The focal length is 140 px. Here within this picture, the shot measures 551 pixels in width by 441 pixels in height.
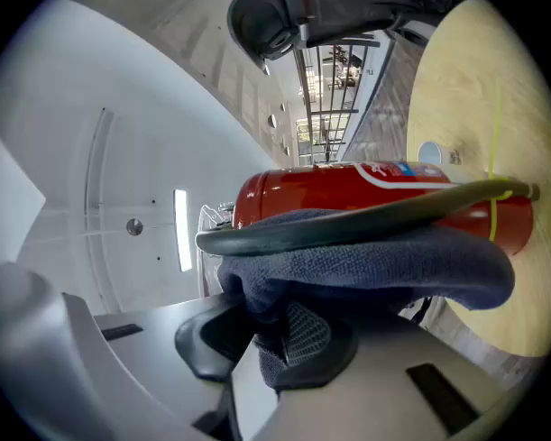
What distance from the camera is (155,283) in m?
1.87

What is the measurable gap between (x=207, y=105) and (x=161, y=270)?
2968 millimetres

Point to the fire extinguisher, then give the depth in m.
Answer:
[343,185], 0.104 m

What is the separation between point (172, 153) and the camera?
2.29m

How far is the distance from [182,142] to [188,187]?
3.405 feet

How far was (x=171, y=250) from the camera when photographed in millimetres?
2322

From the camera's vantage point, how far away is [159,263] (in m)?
2.02

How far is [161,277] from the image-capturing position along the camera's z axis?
6.634ft

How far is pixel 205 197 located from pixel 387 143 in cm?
394.7

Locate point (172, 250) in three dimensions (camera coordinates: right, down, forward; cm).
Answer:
(-210.1, 61.3, 234.1)

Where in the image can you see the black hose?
(370,216)

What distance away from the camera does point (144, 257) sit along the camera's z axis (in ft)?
5.73

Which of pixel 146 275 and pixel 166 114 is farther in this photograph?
pixel 146 275

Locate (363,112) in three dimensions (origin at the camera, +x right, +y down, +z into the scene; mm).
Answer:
(1436, -1731, 1634)

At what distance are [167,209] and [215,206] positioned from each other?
1.60 metres

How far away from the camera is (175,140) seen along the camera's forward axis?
6.930 feet

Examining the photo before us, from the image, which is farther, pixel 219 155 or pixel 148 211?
pixel 219 155

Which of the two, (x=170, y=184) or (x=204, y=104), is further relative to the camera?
(x=170, y=184)

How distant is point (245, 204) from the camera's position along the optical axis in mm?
117
